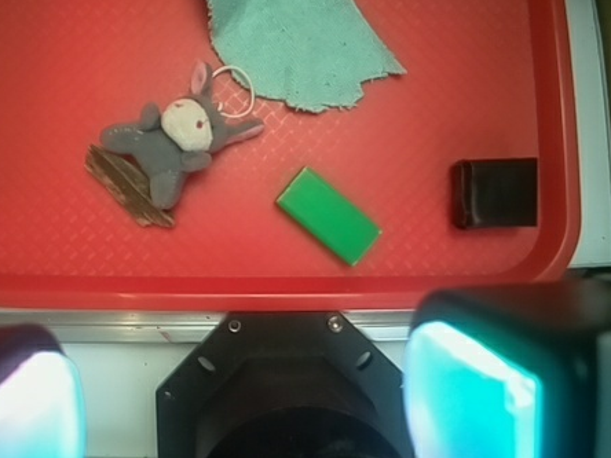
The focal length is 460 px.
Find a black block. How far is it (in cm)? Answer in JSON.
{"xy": [496, 194], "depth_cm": 26.7}
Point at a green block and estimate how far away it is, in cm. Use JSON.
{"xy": [328, 213], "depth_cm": 26.9}
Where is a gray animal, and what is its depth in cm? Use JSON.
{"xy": [176, 139], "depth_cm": 24.6}
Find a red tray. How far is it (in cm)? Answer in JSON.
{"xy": [35, 11], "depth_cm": 28.7}
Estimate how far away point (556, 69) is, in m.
0.28
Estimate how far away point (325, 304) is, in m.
0.27
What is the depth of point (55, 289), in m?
0.27
